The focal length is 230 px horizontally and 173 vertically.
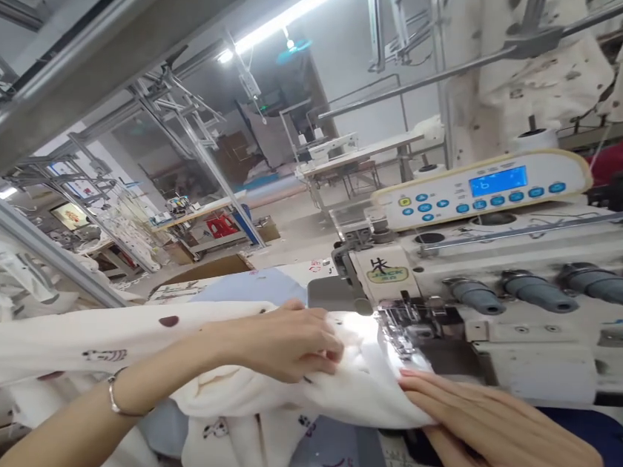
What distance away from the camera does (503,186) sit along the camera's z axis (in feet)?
0.973

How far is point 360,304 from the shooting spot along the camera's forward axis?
258mm

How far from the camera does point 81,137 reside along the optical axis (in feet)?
5.851

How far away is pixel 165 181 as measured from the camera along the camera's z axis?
6825mm

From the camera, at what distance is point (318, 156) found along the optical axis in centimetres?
238.2

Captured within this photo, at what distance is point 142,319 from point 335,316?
0.268 meters

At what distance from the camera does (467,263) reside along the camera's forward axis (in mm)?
257

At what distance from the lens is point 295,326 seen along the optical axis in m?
0.205

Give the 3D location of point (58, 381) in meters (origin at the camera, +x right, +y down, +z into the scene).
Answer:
(-0.340, 0.277, 0.211)

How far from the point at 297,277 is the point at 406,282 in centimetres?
43.8

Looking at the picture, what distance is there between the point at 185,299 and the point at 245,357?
1.925 feet

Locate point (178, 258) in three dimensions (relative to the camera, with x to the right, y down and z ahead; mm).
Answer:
(-1580, 403, 2513)

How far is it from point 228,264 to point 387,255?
3.498 ft

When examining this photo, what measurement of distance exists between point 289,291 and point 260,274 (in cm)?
12.4

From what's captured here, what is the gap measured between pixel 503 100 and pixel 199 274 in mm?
1326

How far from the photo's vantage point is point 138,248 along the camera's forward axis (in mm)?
2506

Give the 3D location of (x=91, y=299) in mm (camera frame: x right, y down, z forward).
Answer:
(-654, 267, 529)

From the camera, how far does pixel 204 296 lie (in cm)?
62.5
